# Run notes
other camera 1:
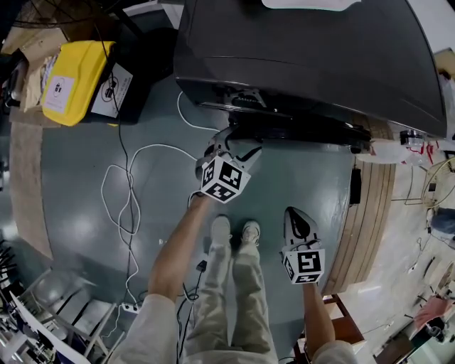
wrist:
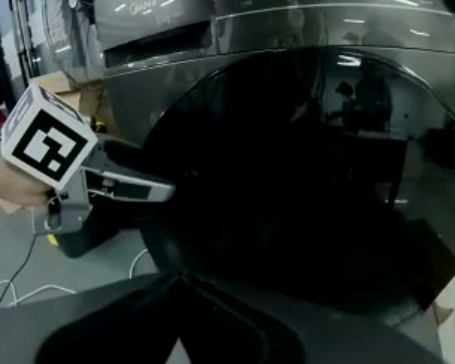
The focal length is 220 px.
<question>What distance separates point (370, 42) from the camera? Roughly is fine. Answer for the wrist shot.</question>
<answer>7 inches, roughly.</answer>
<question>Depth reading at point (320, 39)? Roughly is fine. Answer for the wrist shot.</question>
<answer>I'd say 8 inches.</answer>
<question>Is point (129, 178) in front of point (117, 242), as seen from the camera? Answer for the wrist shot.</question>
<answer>Yes</answer>
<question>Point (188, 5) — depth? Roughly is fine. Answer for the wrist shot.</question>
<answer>Around 9 inches.</answer>
